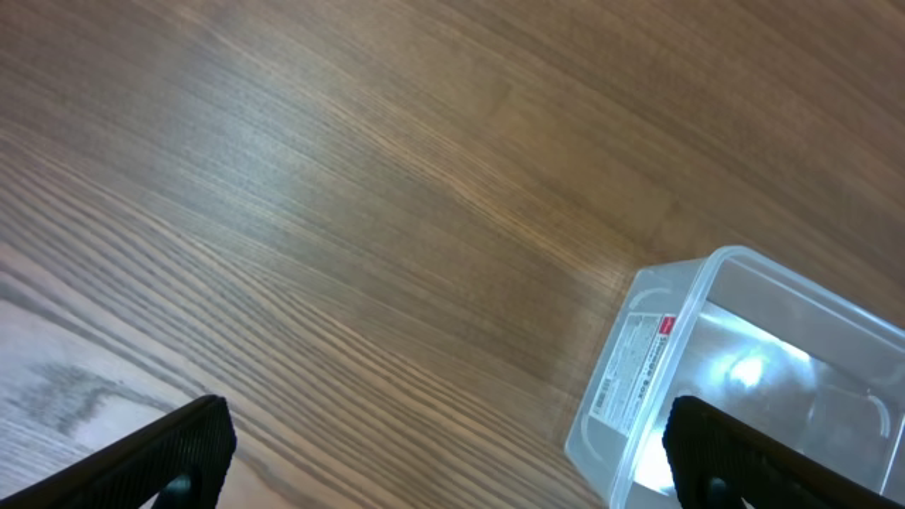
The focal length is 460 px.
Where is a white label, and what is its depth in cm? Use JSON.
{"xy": [642, 338], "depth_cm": 30.2}
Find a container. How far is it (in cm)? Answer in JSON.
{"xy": [733, 334], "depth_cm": 37.8}
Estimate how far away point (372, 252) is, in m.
0.332
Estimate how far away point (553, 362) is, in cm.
35.1
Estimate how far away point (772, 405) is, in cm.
38.1
